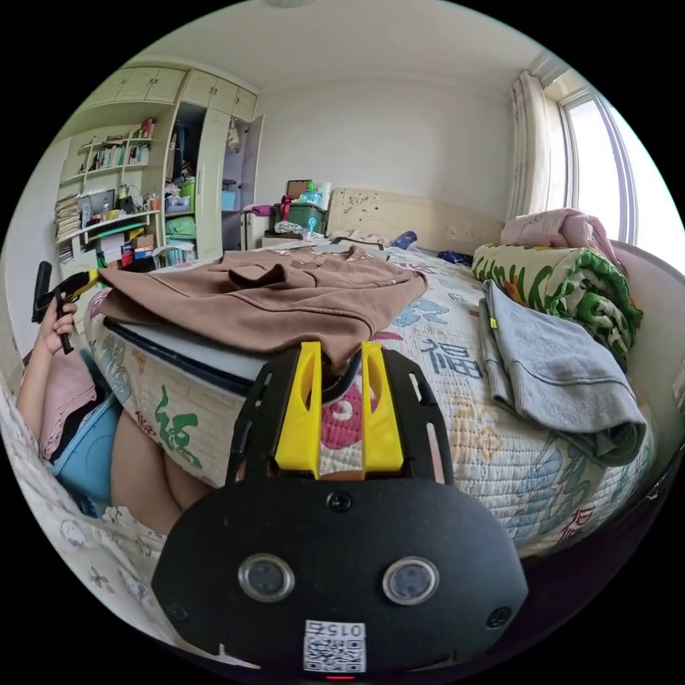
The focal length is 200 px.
> Is the spot at pixel x=328, y=219 less than 5 metres away from where the picture was taken?
Options: No | Yes
Yes
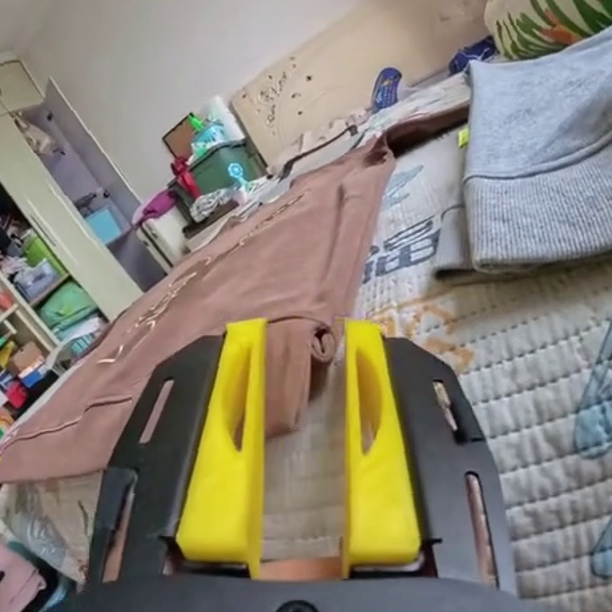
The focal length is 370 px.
> Is the spot at pixel x=31, y=290 less than 2 metres away from where the picture was taken?
Options: Yes | No
No
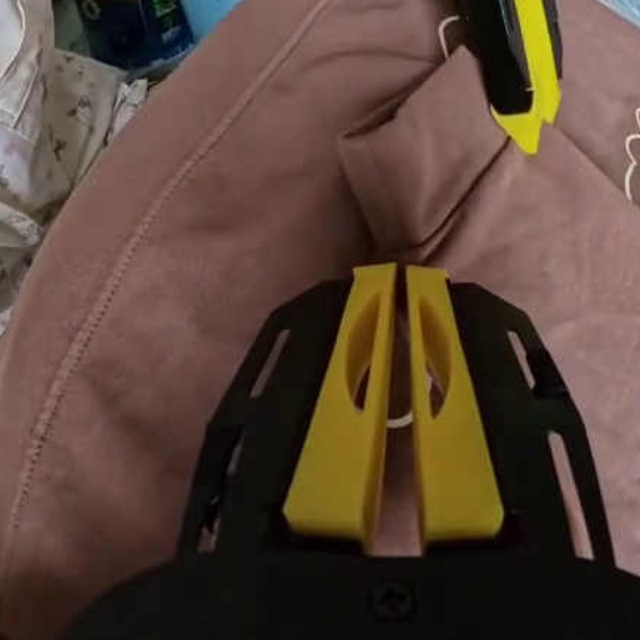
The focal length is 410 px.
> Is the spot at pixel x=107, y=317 less than 0.62 metres away from where the picture was taken?
Options: Yes | No
Yes
